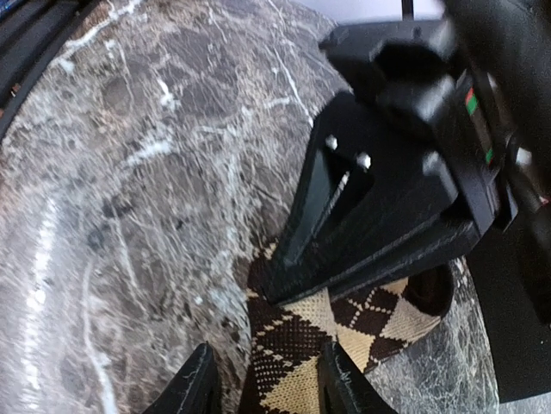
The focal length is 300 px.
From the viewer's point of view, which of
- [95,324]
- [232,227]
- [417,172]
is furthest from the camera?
[232,227]

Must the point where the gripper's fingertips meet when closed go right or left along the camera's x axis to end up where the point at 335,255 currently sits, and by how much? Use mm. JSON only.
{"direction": "right", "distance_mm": 22}

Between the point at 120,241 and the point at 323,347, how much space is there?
88 mm

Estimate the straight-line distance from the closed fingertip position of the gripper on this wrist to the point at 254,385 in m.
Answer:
0.01

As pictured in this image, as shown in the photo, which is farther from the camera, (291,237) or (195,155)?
(195,155)

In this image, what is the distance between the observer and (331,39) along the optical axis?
0.305 feet

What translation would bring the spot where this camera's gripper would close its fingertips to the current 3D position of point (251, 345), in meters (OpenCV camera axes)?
(-0.006, -0.001, 0.008)

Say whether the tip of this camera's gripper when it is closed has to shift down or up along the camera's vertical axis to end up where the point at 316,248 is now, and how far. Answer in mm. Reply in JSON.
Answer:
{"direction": "up", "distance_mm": 38}

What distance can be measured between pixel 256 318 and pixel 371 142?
0.08 m

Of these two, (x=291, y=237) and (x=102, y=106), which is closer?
(x=291, y=237)

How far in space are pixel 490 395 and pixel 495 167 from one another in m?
0.21

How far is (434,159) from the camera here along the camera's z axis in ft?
0.22

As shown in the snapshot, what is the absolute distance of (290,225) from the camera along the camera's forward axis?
0.11m

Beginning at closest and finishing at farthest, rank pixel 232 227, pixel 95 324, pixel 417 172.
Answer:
pixel 417 172, pixel 95 324, pixel 232 227

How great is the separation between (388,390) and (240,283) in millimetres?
99

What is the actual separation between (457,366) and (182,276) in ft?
0.63

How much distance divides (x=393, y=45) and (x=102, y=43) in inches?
7.88

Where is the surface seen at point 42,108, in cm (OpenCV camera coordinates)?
(-12.2, -5.4, 12.2)

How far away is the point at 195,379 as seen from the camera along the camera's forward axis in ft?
0.23

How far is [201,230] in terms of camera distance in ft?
0.43

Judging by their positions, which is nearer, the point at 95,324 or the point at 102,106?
the point at 95,324

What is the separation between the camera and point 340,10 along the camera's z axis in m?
0.49

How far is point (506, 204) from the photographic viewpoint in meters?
0.09

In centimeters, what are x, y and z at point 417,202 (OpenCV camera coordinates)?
(4.1, -0.1, 7.4)

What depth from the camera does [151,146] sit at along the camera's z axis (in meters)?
0.14

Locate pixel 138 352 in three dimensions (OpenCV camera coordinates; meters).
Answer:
(-0.047, 0.053, 0.092)

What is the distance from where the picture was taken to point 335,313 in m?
0.13
